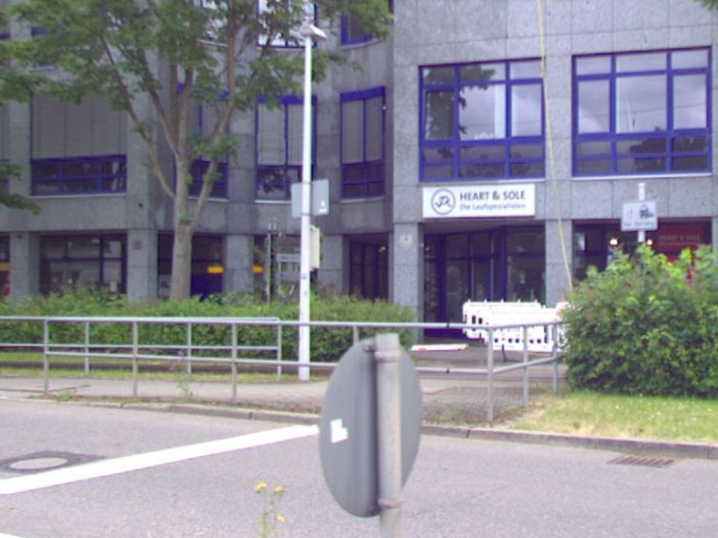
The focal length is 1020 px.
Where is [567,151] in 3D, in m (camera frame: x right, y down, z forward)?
(4.79, -2.60, 22.86)

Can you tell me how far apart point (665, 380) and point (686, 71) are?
39.6 feet

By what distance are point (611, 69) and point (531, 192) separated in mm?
3252

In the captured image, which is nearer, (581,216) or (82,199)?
(581,216)

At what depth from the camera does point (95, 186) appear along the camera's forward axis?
92.1 feet

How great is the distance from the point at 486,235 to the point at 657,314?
51.6ft

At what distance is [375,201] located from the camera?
28248 millimetres

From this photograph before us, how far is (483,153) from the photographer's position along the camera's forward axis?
78.2ft

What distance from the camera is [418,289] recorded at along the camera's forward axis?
24346 mm

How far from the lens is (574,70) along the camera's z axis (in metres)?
23.0

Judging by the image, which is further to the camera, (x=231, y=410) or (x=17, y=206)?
(x=17, y=206)

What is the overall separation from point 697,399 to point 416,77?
578 inches

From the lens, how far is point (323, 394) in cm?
1283

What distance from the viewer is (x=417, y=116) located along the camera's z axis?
24.4m

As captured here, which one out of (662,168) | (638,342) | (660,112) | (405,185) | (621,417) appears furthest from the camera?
(660,112)

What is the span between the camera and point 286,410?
1071 centimetres

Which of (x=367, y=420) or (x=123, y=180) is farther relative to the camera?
(x=123, y=180)

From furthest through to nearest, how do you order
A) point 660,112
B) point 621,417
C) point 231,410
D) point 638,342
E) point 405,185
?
1. point 660,112
2. point 405,185
3. point 638,342
4. point 231,410
5. point 621,417

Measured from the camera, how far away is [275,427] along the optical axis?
1022 cm

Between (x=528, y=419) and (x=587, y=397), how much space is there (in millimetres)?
2028

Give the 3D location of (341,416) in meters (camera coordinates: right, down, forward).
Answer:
(-0.15, 1.43, 10.29)

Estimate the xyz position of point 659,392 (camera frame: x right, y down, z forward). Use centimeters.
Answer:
(363, 145, 1194)

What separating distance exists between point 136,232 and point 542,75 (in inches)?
448
